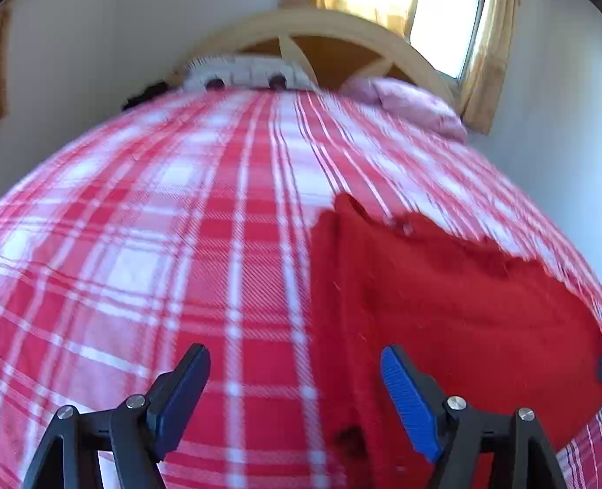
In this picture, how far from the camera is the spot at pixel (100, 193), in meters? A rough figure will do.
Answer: I'd estimate 0.25 m.
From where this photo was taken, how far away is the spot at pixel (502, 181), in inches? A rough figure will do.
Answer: Looks like 30 in.
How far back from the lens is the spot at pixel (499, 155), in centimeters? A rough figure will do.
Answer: Around 165 cm.
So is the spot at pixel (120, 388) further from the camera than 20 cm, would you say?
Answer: no
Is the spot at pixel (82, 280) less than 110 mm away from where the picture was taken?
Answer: no
